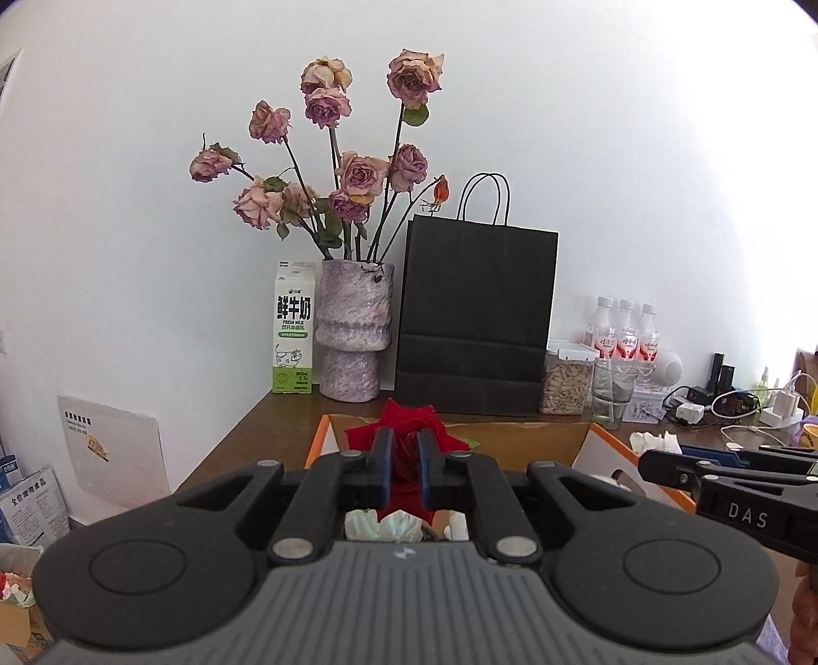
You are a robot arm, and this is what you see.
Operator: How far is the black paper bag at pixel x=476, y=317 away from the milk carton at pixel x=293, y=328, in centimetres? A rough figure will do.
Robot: 31 centimetres
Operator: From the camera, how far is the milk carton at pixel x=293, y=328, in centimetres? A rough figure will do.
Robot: 65 centimetres
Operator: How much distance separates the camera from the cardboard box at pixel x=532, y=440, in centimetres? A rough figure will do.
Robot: 43 centimetres
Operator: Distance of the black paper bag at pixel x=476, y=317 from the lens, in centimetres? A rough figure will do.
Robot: 63 centimetres
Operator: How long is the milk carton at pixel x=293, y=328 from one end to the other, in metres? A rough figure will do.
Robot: 0.23 metres
